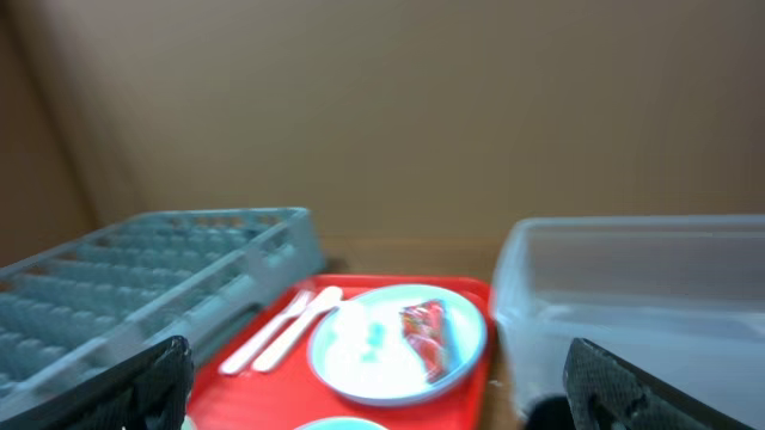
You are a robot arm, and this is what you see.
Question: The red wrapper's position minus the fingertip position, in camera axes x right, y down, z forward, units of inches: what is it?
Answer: (2.0, 3.3, 13.7)

